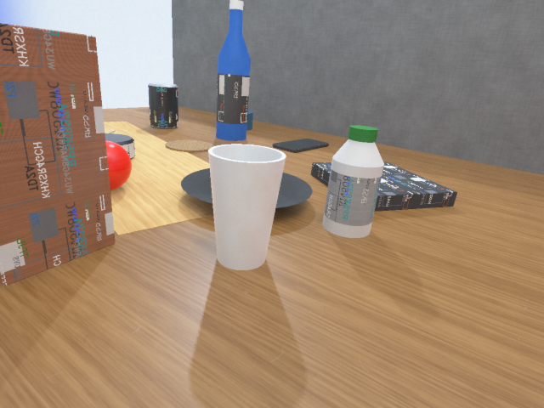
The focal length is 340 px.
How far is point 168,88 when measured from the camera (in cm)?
85.7

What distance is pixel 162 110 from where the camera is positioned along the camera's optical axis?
0.870 m

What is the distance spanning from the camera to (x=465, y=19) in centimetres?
77.3

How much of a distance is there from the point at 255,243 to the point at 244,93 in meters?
0.586

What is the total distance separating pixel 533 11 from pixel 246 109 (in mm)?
636

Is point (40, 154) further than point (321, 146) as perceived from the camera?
No

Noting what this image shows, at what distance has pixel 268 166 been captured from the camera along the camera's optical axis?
0.865 ft

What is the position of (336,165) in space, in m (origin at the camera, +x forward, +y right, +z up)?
(0.369, 0.069, 0.042)

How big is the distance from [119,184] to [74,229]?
0.537 feet

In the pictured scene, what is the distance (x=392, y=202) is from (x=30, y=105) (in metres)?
0.411

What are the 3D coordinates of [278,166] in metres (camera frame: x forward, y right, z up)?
(0.272, 0.005, 0.030)

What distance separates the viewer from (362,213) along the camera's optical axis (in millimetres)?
373

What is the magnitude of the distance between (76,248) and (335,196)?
0.843 feet

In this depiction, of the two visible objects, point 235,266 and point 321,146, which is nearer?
point 235,266

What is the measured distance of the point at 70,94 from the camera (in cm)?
25.7

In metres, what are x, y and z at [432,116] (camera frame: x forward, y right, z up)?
(0.863, 0.405, 0.220)

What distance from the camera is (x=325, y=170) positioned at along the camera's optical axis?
1.817 ft

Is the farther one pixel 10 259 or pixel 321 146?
pixel 321 146

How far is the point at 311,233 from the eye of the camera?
0.385m

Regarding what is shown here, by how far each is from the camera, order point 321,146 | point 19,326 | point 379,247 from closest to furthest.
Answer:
point 19,326 < point 379,247 < point 321,146

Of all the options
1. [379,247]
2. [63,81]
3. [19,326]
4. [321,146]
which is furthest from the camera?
[321,146]

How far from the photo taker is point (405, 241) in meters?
0.385

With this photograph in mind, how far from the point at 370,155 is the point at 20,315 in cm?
32.5
